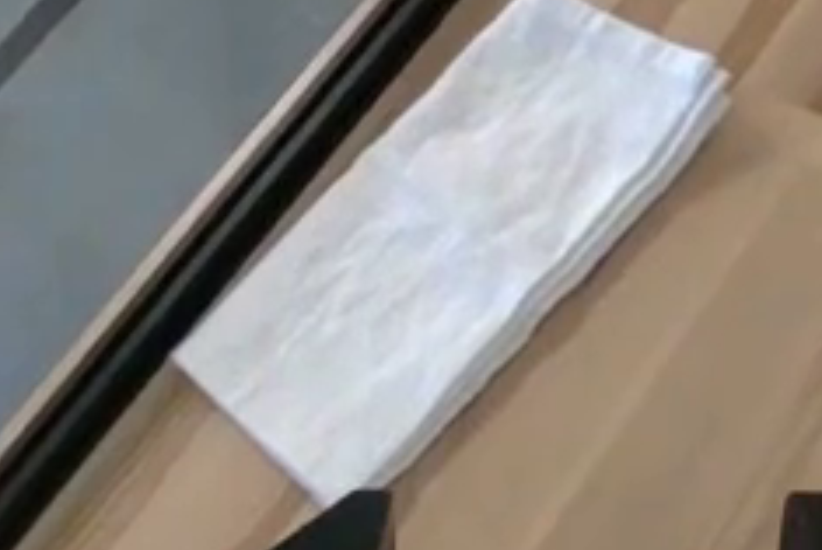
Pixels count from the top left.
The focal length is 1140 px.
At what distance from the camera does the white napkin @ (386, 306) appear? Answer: Roughly 46 cm from the viewpoint.
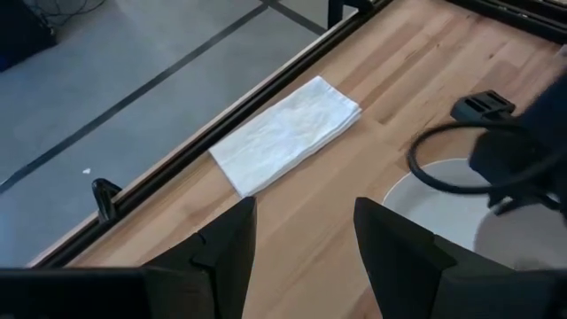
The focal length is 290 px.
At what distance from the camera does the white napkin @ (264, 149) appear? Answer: Roughly 46 cm from the viewpoint.
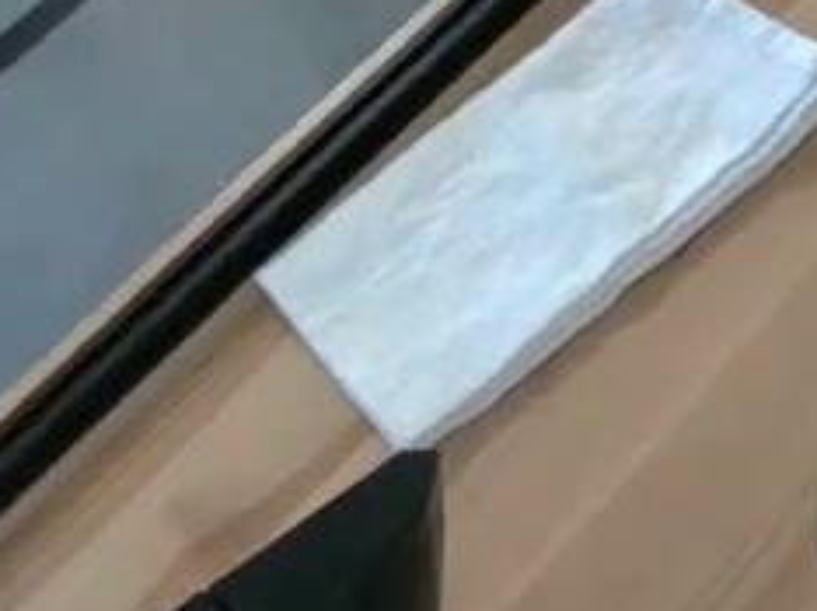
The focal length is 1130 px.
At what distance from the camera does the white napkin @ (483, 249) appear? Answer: Roughly 46 cm from the viewpoint.
